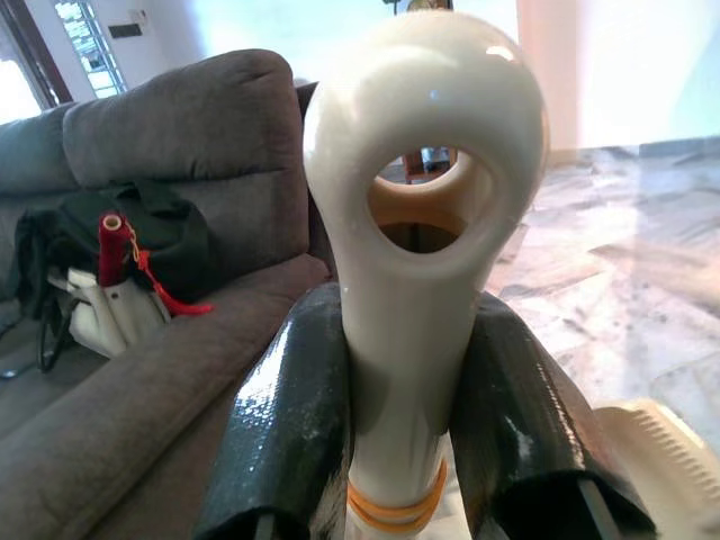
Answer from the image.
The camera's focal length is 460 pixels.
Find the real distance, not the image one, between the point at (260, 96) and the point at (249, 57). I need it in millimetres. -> 79 millimetres
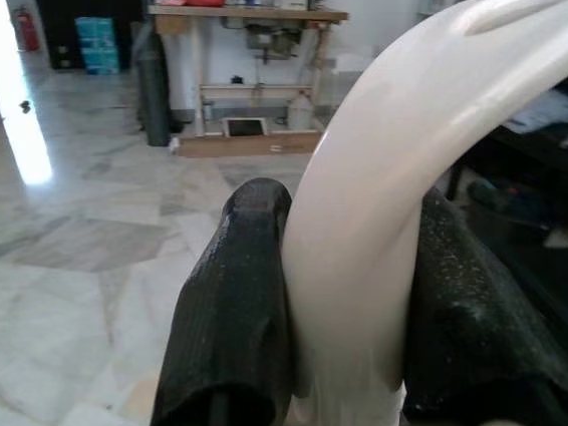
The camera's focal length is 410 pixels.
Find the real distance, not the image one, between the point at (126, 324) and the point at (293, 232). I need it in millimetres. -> 1188 millimetres
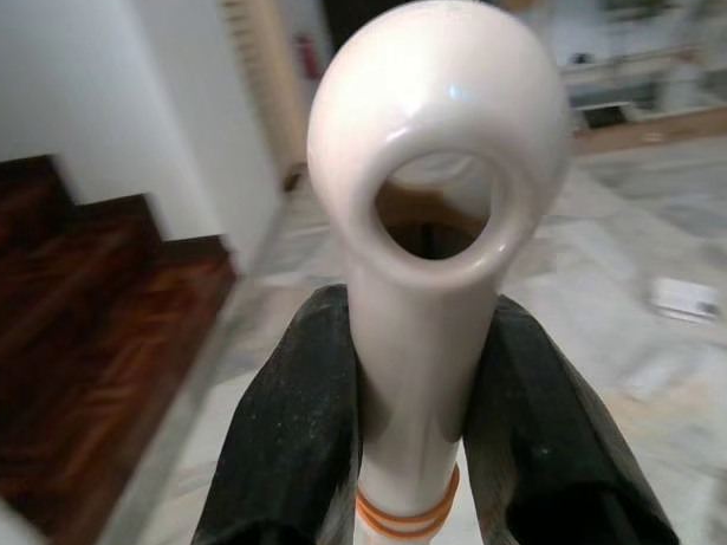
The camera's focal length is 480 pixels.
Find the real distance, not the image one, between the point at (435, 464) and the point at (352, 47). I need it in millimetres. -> 72 millimetres
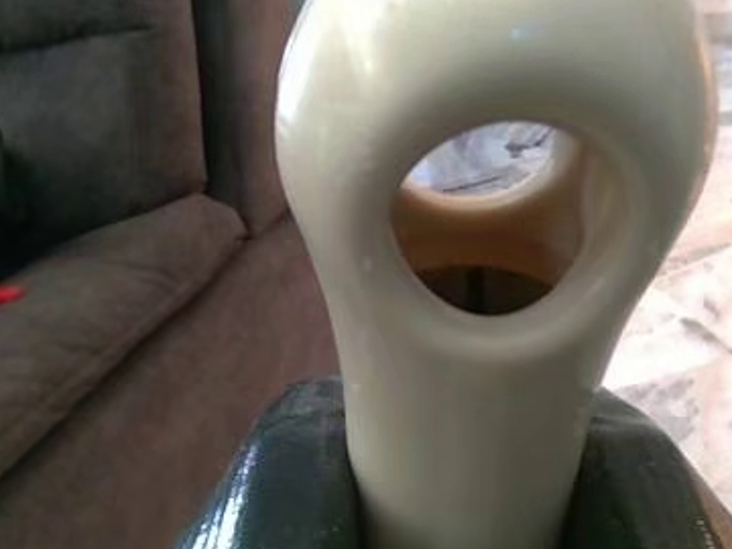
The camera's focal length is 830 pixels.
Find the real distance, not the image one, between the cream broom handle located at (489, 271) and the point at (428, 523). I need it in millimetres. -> 22 millimetres
